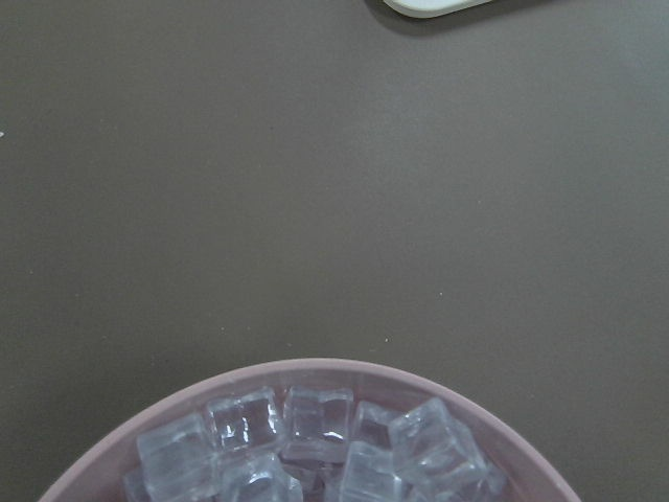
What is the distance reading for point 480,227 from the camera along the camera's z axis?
292mm

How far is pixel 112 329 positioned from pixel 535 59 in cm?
32.5

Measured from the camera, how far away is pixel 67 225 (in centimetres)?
27.1

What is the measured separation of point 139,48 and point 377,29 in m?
0.161

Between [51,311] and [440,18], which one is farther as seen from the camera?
[440,18]

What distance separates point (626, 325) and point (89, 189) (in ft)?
1.042

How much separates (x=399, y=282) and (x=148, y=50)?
22.2cm

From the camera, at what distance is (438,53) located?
337 millimetres

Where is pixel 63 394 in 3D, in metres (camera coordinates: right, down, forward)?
(-0.134, 0.070, 0.240)

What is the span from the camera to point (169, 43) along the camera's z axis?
32.2 centimetres

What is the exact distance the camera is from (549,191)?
11.99 inches

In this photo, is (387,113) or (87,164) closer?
(87,164)

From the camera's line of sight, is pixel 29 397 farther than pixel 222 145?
No

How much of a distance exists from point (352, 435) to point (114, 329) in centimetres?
14.7

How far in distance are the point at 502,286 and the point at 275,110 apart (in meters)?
0.176

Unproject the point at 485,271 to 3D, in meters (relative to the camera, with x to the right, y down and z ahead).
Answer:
(0.087, 0.010, 0.282)

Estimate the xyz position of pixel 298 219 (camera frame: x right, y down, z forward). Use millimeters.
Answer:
(-21, -20, 284)

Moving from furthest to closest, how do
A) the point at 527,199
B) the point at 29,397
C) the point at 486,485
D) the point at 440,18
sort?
the point at 440,18, the point at 527,199, the point at 29,397, the point at 486,485

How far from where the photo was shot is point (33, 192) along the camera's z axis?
276mm

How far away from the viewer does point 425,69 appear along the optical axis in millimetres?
331

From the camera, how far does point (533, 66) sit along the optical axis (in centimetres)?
34.0

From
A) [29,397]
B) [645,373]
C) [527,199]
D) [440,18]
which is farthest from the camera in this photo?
[440,18]

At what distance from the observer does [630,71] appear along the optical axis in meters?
0.346
